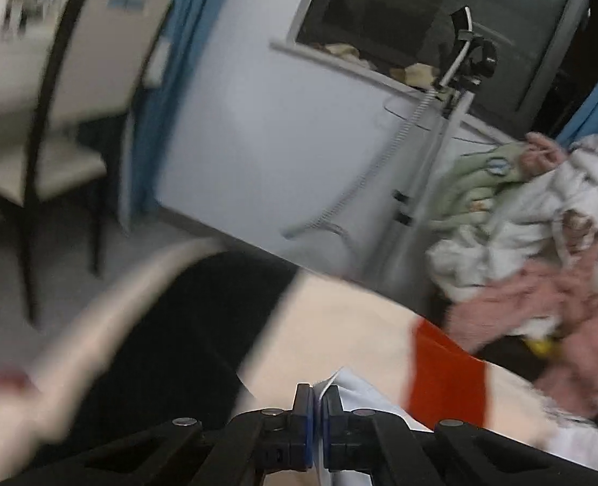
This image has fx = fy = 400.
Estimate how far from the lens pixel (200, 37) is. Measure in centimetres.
135.0 centimetres
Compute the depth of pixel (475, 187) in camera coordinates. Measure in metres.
1.061 metres
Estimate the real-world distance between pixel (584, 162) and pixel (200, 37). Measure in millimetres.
1327 millimetres
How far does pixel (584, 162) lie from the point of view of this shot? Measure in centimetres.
81.4 centimetres
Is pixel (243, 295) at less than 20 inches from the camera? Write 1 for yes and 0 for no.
1
